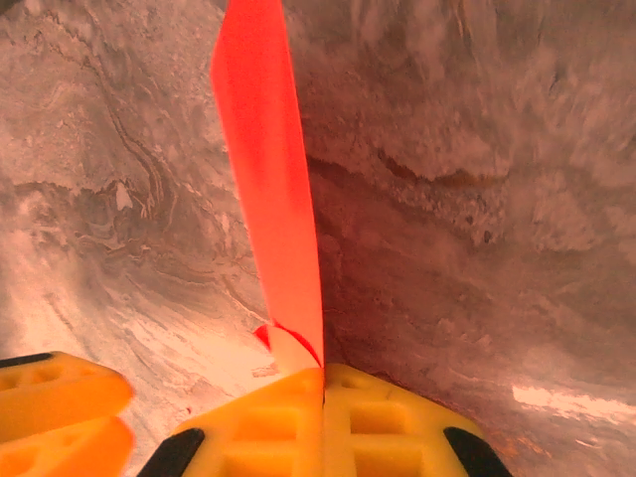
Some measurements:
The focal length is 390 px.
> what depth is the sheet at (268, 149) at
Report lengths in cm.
~14.4 cm
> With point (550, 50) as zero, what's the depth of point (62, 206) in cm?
~22.8 cm
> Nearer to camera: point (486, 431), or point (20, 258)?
point (486, 431)
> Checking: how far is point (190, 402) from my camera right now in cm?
~23.5 cm
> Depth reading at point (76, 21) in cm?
~24.7 cm
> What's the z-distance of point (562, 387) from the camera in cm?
~10.2 cm
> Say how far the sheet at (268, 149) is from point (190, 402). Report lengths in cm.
~17.1 cm
